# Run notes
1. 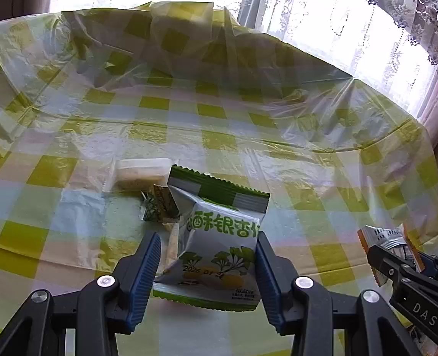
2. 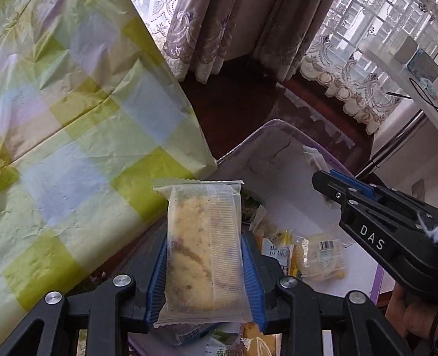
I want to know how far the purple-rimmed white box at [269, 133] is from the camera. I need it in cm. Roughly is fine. 33 cm
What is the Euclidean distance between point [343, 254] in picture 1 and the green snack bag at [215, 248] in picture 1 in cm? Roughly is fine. 24 cm
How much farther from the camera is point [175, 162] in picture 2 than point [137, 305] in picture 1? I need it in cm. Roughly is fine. 13 cm
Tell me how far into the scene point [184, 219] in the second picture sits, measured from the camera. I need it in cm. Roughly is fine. 11 cm
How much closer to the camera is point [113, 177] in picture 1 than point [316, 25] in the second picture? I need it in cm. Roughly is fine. 84 cm
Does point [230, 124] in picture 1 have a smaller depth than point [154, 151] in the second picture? no
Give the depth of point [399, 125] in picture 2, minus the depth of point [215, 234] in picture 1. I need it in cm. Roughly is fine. 98 cm
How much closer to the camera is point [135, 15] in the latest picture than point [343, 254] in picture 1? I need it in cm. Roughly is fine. 8 cm
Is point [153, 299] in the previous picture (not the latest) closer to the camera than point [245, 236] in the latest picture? no
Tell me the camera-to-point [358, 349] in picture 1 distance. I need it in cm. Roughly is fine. 5 cm
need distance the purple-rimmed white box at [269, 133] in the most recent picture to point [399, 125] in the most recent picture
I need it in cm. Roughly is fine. 130 cm
